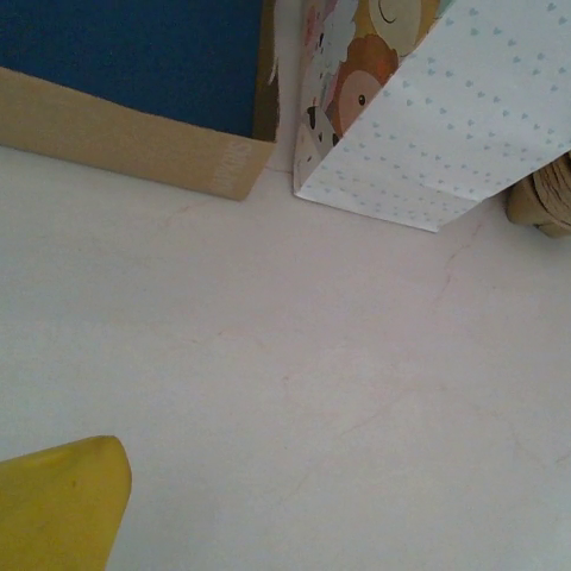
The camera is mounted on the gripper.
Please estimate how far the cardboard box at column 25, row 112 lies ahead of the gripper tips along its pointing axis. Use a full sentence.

Measured along the approach axis, the fingertips are short of the cardboard box at column 25, row 112 by 14.2 cm.

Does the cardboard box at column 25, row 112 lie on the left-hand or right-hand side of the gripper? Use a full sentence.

The side of the gripper that the cardboard box at column 25, row 112 is on is the left.

